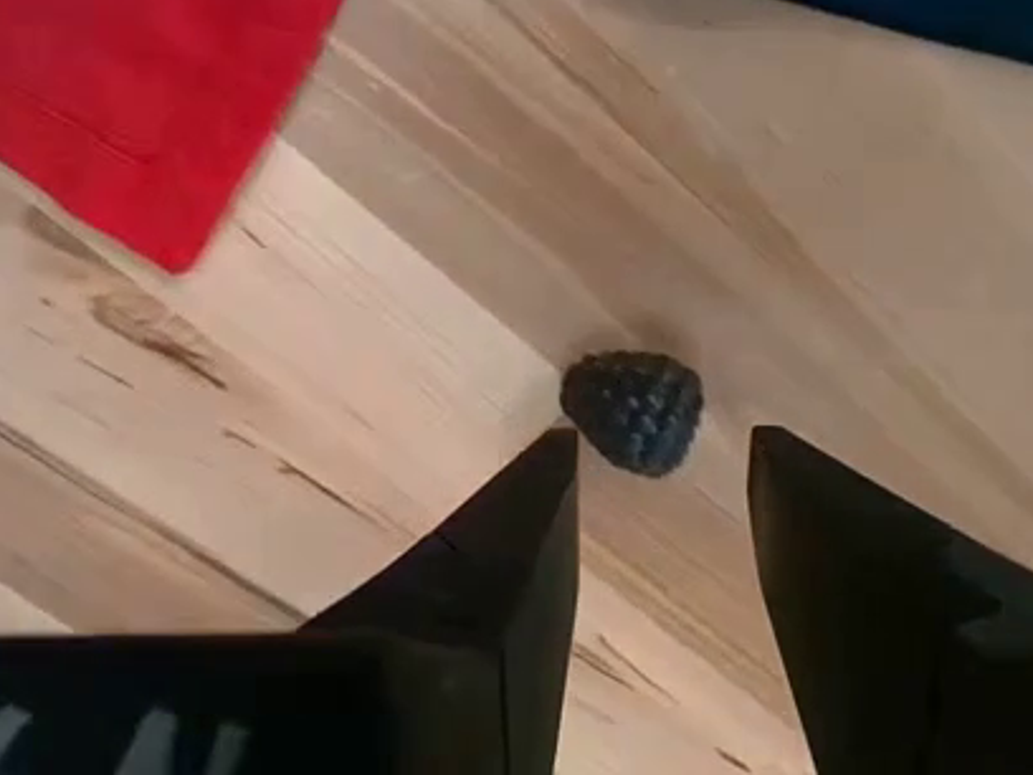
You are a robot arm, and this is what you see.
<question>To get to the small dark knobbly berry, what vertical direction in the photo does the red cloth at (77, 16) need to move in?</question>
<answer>Down.</answer>
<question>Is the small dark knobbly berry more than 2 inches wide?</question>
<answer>No.</answer>
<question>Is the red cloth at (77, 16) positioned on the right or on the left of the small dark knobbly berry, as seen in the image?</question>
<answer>Left.</answer>
